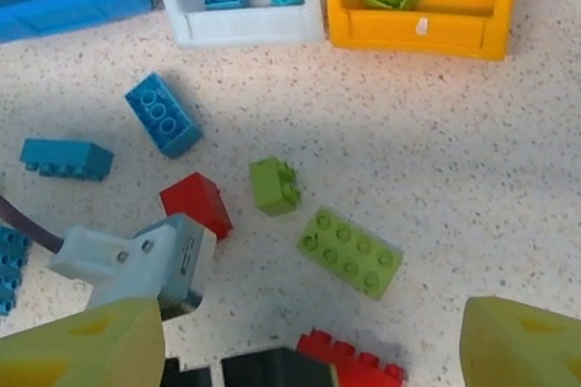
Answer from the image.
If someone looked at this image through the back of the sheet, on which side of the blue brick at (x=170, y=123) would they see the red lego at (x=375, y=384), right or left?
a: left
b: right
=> a: left
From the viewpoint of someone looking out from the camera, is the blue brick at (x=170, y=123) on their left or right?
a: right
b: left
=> b: left
